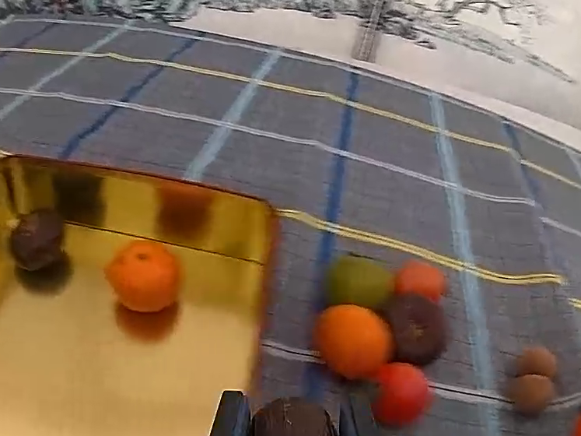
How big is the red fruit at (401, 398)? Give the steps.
Physical size ~ 3.0 cm
Opposite edges: (399, 425), (406, 363)
Size in the image = sqrt((406 - 399)**2 + (425 - 363)**2) = 62 px
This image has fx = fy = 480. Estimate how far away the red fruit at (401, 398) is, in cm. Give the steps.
Depth = focal length * physical size / size in the image = 480 * 3.0 / 62 = 23.2 cm
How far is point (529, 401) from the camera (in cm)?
24.5
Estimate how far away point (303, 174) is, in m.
0.368
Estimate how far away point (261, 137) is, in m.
0.396
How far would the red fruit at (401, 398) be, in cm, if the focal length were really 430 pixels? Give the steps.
Depth = focal length * physical size / size in the image = 430 * 3.0 / 62 = 20.8 cm
